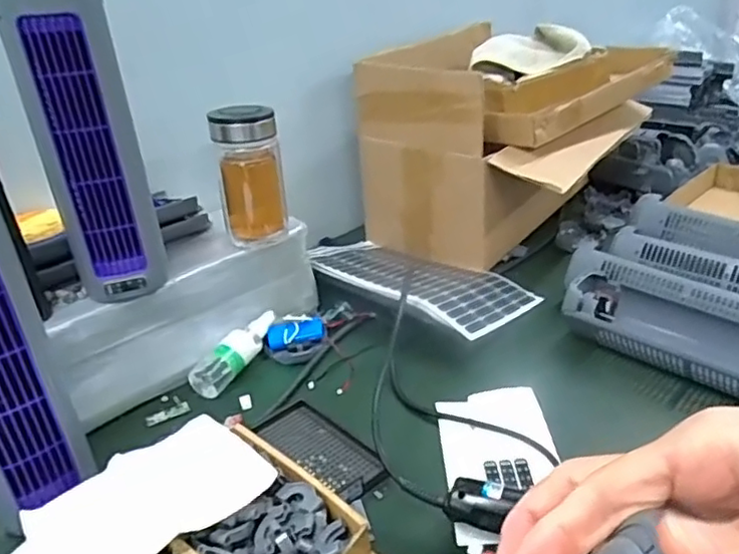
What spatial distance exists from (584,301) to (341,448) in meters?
0.334

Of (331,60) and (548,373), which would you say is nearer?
(548,373)

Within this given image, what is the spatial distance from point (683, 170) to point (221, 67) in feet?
3.786

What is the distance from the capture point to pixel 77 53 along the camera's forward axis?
569 millimetres

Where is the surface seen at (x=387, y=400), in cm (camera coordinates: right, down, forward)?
(2.0, 13.2, 68.0)

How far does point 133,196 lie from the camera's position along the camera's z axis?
0.634m

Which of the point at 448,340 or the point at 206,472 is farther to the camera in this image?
the point at 448,340

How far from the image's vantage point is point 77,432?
0.582 metres

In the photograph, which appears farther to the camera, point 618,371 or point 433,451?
point 618,371

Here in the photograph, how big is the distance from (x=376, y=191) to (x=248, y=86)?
0.877m

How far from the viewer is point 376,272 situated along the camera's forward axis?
86.2 cm

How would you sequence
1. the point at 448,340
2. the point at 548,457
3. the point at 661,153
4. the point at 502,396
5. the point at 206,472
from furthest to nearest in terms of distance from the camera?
1. the point at 661,153
2. the point at 448,340
3. the point at 502,396
4. the point at 548,457
5. the point at 206,472

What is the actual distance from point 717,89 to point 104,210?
54.43 inches

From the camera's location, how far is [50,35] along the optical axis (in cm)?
55.7

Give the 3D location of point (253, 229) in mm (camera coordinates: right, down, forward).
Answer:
(-136, -56, 770)

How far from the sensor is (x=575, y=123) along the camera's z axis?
861mm

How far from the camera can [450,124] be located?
2.719 feet

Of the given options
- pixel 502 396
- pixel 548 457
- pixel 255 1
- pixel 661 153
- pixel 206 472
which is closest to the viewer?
pixel 206 472

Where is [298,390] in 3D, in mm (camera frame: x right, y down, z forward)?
(-76, 125, 708)

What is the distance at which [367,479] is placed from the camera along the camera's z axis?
22.87 inches

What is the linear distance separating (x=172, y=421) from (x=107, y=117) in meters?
0.307

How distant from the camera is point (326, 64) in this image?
1.726 m

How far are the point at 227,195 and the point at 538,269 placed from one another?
466 mm
